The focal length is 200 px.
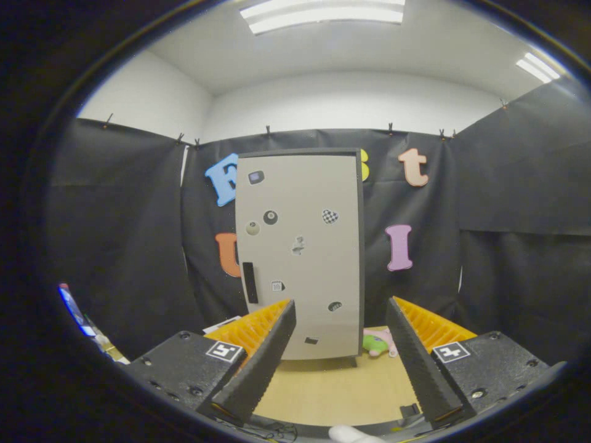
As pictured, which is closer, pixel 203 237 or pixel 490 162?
pixel 490 162

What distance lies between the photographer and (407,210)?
3.276ft

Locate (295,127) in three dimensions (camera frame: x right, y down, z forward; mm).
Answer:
(-29, -722, 1203)

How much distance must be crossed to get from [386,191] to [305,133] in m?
0.647

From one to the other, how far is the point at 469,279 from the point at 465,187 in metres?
0.645

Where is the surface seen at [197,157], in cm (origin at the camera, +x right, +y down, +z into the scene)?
(-70.0, -48.9, 118.2)

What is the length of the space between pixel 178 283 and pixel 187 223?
1.427ft

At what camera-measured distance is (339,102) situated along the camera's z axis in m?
1.161

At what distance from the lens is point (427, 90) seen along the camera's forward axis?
99.8cm

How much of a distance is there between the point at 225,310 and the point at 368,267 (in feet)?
3.115

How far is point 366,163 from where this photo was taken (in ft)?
3.478

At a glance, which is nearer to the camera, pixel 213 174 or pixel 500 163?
pixel 500 163

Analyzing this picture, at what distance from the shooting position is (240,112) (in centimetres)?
134.8

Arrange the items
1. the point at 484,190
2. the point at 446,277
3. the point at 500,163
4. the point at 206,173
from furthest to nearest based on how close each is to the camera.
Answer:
1. the point at 206,173
2. the point at 446,277
3. the point at 484,190
4. the point at 500,163

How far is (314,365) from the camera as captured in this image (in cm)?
65.0

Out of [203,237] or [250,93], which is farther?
[250,93]

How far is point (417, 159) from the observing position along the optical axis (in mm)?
984

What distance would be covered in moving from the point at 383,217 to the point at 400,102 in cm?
103.2

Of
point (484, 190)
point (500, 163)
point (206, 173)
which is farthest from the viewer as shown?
point (206, 173)

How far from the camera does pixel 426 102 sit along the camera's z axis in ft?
3.281

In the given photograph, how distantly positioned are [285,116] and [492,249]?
162.3cm

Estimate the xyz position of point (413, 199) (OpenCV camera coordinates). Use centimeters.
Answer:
(67.5, -15.5, 99.8)

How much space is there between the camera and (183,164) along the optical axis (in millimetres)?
1151
